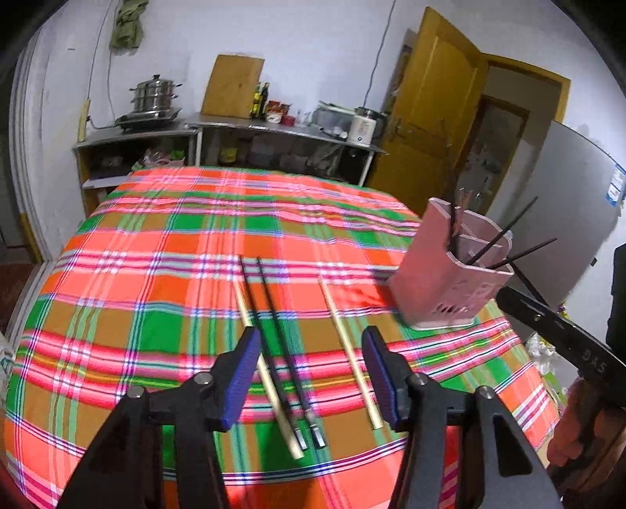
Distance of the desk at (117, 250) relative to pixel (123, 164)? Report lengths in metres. Roughly 1.178 metres.
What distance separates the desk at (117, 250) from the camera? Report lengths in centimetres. Roughly 24.6 centimetres.
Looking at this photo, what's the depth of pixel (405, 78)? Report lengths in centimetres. Roughly 108.9 centimetres.
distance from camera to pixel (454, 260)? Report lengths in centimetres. Roughly 22.2 centimetres.
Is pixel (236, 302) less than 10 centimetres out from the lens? No.
